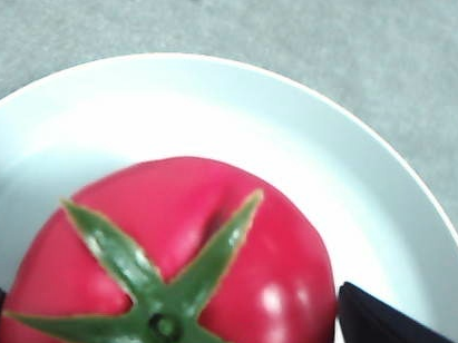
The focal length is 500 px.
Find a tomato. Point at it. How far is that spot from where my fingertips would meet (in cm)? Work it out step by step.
Where the fingertips would meet: at (178, 299), depth ≈ 12.3 cm
Tomato: at (192, 339), depth ≈ 9.2 cm
Ahead = object depth − fingertip depth = 9.2 − 12.3 = -3.1 cm
Right of the fingertips ≈ 0.2 cm
Down from the fingertips ≈ 0.0 cm
Straight-line distance = √(ahead² + right² + down²) = √((-3.1)² + 0.2² + 0.0²) = 3.1 cm
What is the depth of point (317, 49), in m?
0.221
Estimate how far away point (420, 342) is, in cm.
9.1
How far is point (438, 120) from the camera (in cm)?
21.6
